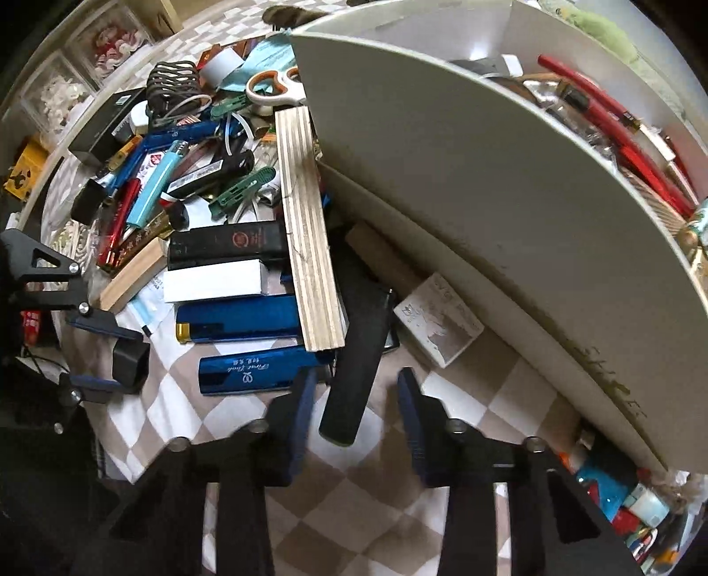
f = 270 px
### Is the long black bar at less than 20 centimeters from the camera? Write "unknown" for anything that's not in the picture.
yes

### Find a white container. Give the pixel, then the depth in centimetres. Write "unknown" for anything that's not in the picture.
(487, 177), 6.5 centimeters

### The white worn box at (438, 319) from the surface at (551, 209), distance, in centimetres? Tell me briefly. Write "unknown" for anything that's not in the picture.
roughly 8.1 centimeters

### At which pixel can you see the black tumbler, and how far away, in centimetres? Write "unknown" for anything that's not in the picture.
unknown

